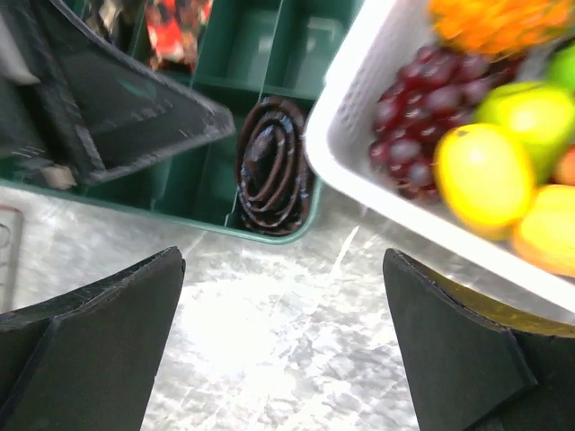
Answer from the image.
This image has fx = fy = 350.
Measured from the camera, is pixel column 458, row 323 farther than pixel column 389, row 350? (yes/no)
no
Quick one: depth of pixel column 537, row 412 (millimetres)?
60
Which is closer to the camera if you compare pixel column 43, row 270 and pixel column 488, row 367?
pixel column 488, row 367
